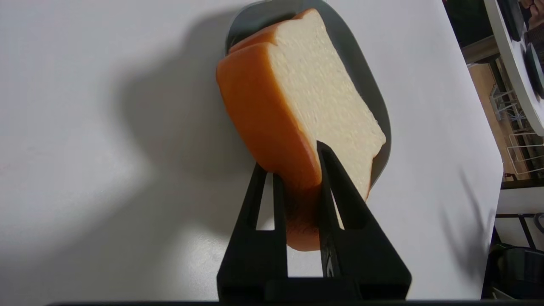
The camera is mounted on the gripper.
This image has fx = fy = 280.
[INFO] less depth (the surface at (x=88, y=79) vs the surface at (x=491, y=15)): surface at (x=88, y=79)
[INFO] viewer distance to the bread at (x=297, y=93) (inches): 4.6
[INFO] sensor-to-surface at (x=512, y=101) distance (inches): 138.8
[INFO] the surface at (x=272, y=122) camera distance (inches): 4.0
[INFO] the surface at (x=244, y=167) camera depth (inches): 6.0
[INFO] far object the surface at (x=73, y=52) vs the surface at (x=251, y=249): surface at (x=73, y=52)
[INFO] 3D distance between the bread at (x=297, y=93) and the surface at (x=491, y=15) (inches): 38.1
